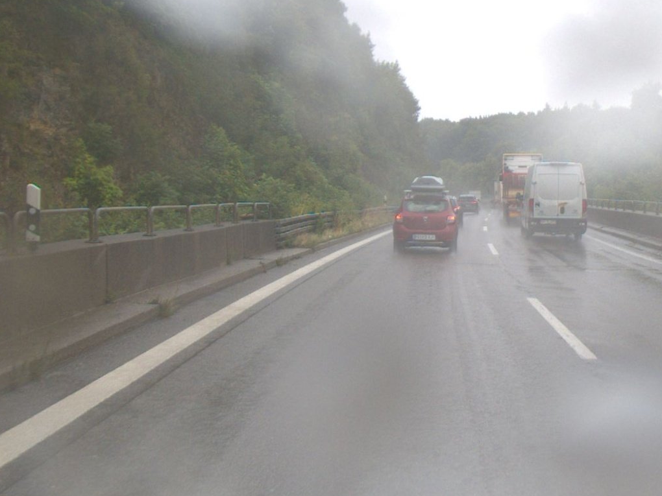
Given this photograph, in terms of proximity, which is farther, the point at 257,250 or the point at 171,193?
the point at 171,193

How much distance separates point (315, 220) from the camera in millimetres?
33077

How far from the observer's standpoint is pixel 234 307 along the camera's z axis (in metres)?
13.9

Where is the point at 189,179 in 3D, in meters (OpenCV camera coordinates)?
(-4.51, -2.09, 34.11)

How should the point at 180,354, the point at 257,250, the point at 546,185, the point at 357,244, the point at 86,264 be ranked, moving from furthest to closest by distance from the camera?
the point at 546,185, the point at 357,244, the point at 257,250, the point at 86,264, the point at 180,354

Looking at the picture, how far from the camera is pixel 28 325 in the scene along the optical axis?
10.6 meters

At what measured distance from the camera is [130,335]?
11.1 m

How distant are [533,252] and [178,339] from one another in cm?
2401

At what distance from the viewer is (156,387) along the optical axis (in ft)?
27.6

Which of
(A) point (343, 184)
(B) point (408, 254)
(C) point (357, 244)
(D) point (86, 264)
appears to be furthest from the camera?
(A) point (343, 184)

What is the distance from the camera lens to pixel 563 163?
33617 mm

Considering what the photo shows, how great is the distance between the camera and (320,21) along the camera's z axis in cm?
7964

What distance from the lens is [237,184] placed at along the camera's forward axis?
123 ft

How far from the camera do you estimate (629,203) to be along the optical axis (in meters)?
61.6

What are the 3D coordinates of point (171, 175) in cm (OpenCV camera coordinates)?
(-513, -226, 3460)

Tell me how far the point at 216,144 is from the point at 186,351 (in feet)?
97.6

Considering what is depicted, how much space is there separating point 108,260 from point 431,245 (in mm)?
14604

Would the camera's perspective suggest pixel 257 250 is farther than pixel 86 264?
Yes

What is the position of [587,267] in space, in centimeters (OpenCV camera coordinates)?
(835, 63, 3363)

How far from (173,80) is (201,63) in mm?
5021

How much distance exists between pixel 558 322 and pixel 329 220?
21315 millimetres

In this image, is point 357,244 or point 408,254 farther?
point 357,244

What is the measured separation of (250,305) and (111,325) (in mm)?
3500
